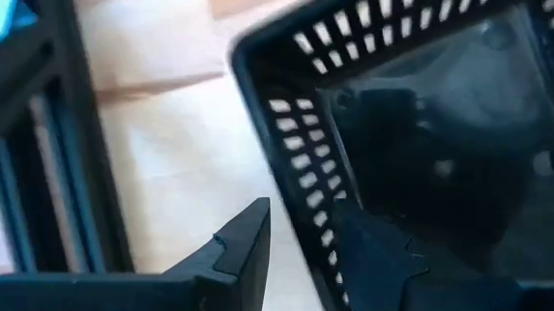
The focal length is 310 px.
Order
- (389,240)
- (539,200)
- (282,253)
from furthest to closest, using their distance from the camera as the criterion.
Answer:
(282,253)
(539,200)
(389,240)

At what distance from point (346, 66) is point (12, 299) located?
131mm

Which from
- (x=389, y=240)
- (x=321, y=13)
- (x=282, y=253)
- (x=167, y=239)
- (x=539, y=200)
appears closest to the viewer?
(x=389, y=240)

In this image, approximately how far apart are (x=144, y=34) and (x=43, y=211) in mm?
126

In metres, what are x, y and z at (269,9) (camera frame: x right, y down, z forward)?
(-0.004, -0.071, 0.151)

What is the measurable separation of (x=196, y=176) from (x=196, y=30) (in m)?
0.078

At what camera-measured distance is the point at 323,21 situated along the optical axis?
9.8cm

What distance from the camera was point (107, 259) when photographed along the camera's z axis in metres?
0.178

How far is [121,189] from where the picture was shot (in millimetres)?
194

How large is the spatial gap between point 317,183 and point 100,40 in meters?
0.158

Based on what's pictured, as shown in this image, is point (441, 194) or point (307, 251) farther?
point (441, 194)

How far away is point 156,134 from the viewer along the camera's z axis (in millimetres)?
181

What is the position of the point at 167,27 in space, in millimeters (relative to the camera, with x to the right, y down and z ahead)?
(-59, -69, 169)

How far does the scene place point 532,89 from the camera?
0.403ft

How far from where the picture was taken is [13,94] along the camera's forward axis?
158 mm

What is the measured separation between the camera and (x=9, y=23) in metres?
0.157

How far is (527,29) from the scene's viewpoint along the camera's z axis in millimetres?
122

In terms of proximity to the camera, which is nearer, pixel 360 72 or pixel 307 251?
pixel 307 251

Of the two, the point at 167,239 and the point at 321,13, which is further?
the point at 167,239

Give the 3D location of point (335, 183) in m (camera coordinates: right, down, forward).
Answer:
(0.024, 0.012, 0.132)

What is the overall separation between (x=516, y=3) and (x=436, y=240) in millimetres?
102

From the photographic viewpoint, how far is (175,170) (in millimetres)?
180

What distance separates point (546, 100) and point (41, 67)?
242mm
